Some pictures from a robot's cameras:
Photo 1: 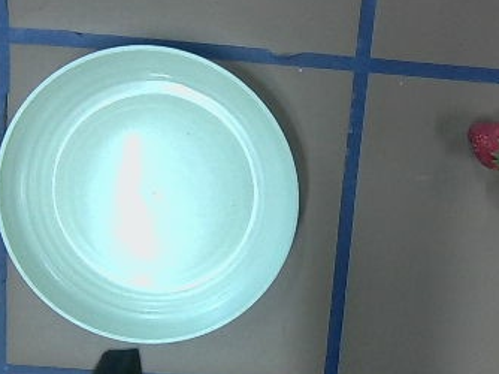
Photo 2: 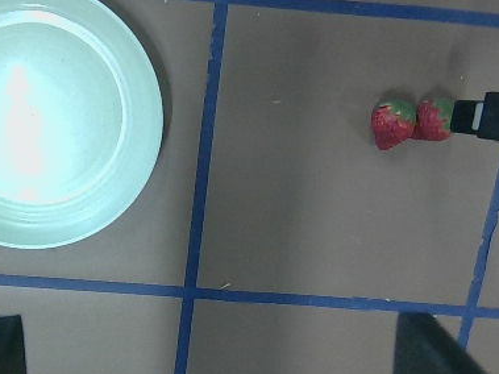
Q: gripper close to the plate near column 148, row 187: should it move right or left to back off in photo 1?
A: Right
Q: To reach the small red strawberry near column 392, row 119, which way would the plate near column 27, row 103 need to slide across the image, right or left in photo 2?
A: Right
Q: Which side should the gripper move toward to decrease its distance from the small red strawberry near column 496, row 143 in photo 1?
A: Right
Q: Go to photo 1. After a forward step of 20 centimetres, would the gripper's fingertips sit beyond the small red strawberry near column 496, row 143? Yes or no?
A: No
